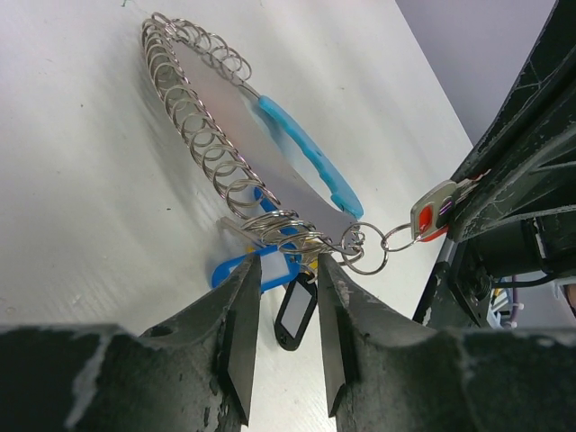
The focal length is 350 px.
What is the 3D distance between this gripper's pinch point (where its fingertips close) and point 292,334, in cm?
7.7

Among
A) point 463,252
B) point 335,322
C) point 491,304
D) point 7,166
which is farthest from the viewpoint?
point 491,304

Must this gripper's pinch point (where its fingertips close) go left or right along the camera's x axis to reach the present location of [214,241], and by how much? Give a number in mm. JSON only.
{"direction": "left", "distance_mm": 42}

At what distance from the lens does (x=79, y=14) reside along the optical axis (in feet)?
0.609

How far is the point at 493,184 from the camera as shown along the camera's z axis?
0.418 ft

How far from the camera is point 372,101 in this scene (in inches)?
15.52

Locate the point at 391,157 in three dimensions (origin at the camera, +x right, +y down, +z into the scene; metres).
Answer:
(0.107, -0.063, 0.382)

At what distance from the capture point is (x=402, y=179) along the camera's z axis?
1.261 feet

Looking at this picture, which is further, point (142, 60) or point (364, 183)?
point (364, 183)

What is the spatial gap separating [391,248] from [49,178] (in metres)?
0.265

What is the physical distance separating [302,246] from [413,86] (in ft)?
1.436

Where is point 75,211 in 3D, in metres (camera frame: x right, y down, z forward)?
(-0.097, -0.002, 0.154)

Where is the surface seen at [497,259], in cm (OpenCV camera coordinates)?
(23.6, 5.1, 40.3)

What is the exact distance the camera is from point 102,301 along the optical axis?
15.0 centimetres

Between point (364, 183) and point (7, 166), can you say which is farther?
point (364, 183)

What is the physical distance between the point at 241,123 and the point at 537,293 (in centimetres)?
62.0

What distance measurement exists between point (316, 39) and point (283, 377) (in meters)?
0.313

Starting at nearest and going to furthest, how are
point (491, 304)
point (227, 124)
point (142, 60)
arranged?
point (227, 124)
point (142, 60)
point (491, 304)

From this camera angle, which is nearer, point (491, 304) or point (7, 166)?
point (7, 166)

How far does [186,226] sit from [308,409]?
0.127 metres

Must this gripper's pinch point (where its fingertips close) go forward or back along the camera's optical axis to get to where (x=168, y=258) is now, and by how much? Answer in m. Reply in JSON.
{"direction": "forward", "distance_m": 0.027}

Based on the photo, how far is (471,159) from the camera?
133 mm

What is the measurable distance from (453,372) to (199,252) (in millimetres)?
171

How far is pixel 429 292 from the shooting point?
349 mm

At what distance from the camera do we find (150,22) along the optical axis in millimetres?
208

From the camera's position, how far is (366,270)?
0.288 m

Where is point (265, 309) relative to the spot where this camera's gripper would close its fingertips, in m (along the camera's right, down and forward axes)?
(-0.014, 0.036, 0.056)
